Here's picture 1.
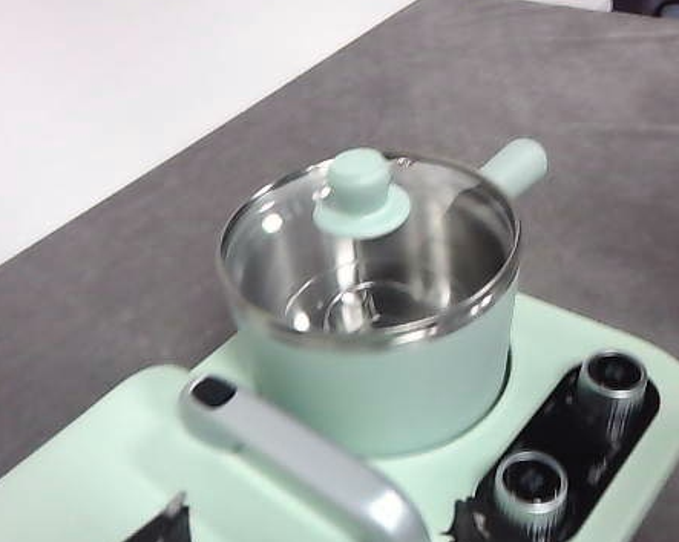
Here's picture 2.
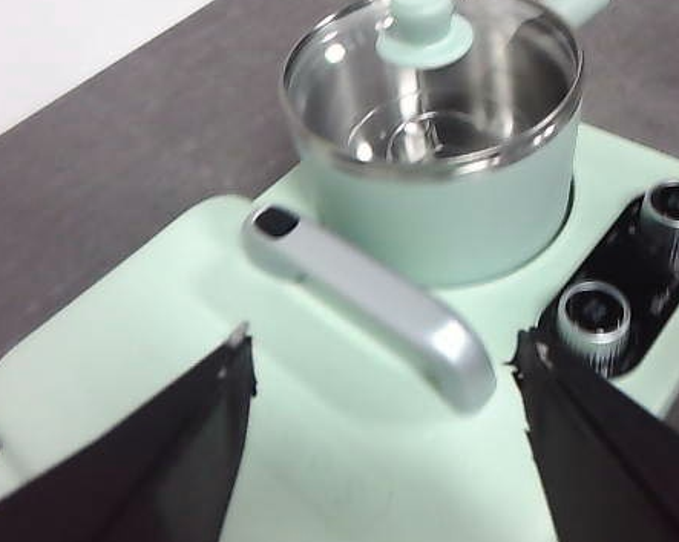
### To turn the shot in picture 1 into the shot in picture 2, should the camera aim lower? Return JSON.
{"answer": "yes"}

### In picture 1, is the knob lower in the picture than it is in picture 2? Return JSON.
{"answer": "yes"}

